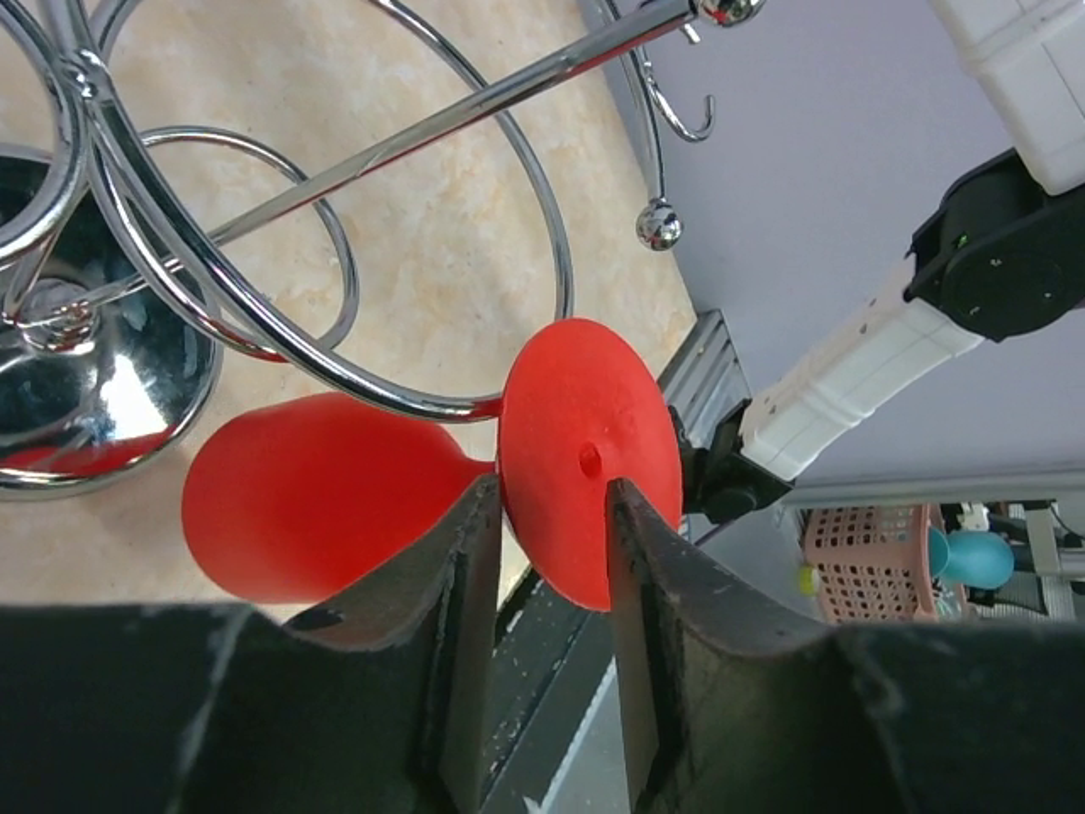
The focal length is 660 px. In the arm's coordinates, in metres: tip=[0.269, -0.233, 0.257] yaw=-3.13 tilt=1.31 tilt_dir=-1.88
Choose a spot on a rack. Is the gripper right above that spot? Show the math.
Rack: pixel (102, 356)
Going straight down, the gripper lands at: (552, 493)
Error right in the picture ≈ -0.042 m
Error up in the picture ≈ 0.076 m
Picture right, in the arm's axes = (cos(yaw), sin(yaw)) = (cos(-3.13), sin(-3.13)) = (-1.000, -0.012)
Picture up, in the arm's axes = (-sin(yaw), cos(yaw)) = (0.012, -1.000)
Move = error right · picture right + error up · picture up = -0.042 · (-1.000, -0.012) + 0.076 · (0.012, -1.000) = (0.043, -0.075) m
New position = tip + move = (0.269, -0.233) + (0.043, -0.075) = (0.312, -0.308) m
Length of the move = √(0.043² + (-0.075)²) = 0.086 m
Lined up (within 0.02 m)? 0.086 ≥ 0.02, so no
